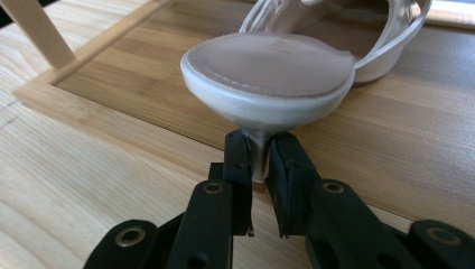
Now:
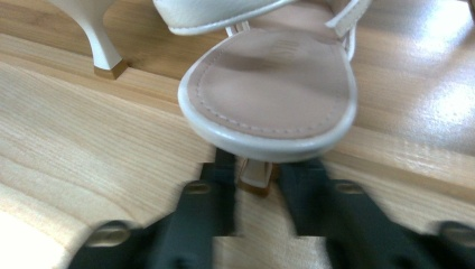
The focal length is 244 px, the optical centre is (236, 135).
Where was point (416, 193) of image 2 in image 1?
out of view
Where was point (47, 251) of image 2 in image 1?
out of view
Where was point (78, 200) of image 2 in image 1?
out of view
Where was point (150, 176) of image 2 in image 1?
out of view
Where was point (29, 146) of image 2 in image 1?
out of view
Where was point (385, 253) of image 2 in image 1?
on the gripper
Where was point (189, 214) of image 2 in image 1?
on the gripper
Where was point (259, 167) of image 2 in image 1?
moved
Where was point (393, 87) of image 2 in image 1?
out of view
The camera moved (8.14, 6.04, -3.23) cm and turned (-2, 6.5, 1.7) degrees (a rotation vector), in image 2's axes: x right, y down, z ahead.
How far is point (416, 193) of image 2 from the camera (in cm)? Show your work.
Same point in image 1: out of view, so can't triangulate
Depth ≈ 11.3 cm
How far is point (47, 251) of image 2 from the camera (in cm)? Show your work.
Same point in image 1: out of view, so can't triangulate
Depth ≈ 10.1 cm
